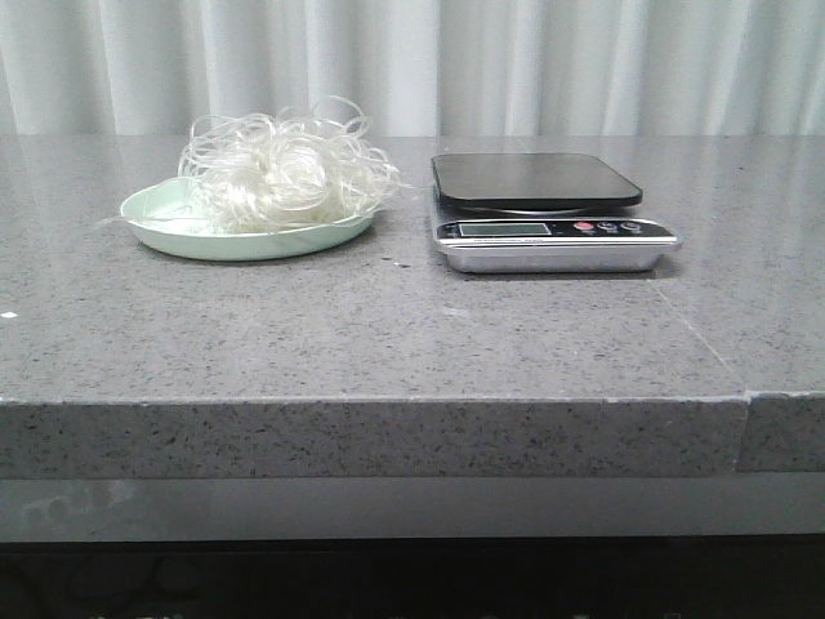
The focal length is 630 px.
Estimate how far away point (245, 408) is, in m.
0.259
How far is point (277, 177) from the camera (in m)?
0.385
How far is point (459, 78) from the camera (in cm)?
89.4
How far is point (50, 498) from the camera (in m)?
0.296
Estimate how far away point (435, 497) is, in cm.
29.9
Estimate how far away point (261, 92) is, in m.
0.874
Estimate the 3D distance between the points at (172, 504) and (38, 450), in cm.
6.4
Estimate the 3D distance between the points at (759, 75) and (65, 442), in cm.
95.3
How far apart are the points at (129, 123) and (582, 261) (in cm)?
70.7
